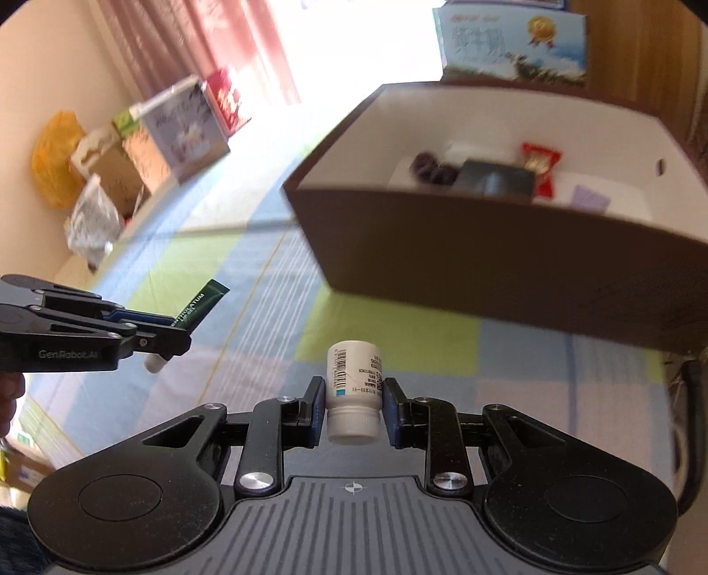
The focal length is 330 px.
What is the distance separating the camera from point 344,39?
1.248m

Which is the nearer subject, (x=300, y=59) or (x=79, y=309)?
(x=79, y=309)

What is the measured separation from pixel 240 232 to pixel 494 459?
40.6 cm

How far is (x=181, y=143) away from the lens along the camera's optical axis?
0.523 metres

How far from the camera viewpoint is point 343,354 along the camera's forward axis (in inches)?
5.13

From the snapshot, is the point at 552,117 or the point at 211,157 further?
the point at 211,157

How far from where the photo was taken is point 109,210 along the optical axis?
3.304ft

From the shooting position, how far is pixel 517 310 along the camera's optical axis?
0.223 metres

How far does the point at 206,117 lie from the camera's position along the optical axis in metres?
0.523

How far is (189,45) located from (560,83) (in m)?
1.650

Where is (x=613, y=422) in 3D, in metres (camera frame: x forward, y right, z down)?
(0.167, 0.182, 0.081)

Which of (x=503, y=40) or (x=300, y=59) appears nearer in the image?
(x=503, y=40)

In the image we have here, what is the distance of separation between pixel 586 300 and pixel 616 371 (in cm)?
6.7

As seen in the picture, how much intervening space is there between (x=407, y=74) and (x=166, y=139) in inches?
54.38

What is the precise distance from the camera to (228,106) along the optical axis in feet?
2.035

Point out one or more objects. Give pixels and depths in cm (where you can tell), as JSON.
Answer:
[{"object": "small white pill bottle", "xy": [354, 381], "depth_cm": 12.3}, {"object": "red wrapper", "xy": [542, 166], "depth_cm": 30.0}, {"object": "brown box", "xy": [509, 266], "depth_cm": 19.0}, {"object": "green tube", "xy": [202, 305]}]

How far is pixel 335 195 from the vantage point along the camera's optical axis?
202 mm

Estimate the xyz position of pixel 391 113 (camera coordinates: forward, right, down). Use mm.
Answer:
(360, 49, -240)
